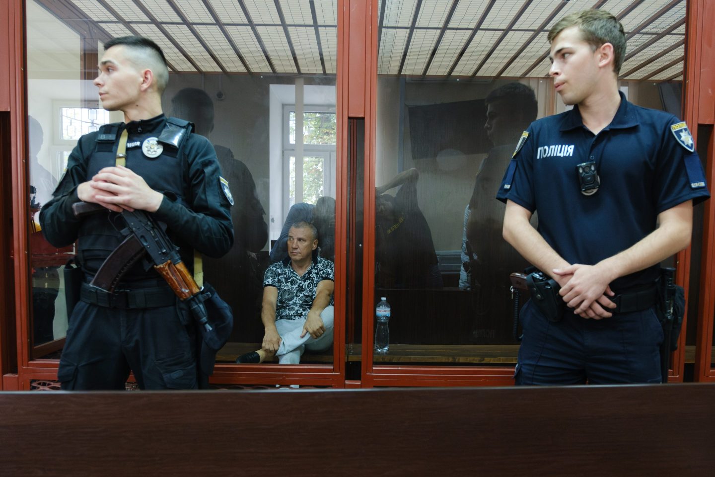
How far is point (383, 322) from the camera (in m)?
2.373
